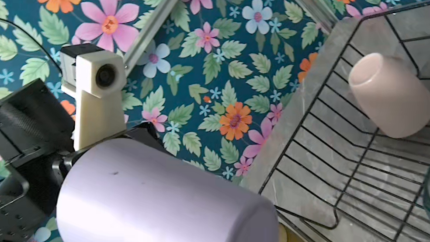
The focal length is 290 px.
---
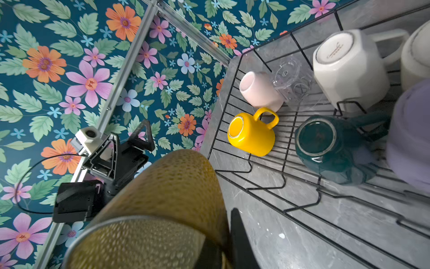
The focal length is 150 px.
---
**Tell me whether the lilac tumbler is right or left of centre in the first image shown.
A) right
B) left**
B)

